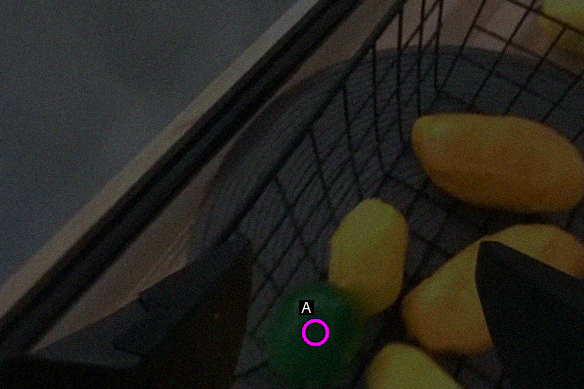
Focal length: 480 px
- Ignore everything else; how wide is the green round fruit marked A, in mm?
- ~52 millimeters
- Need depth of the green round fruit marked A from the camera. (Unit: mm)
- ~238 millimeters
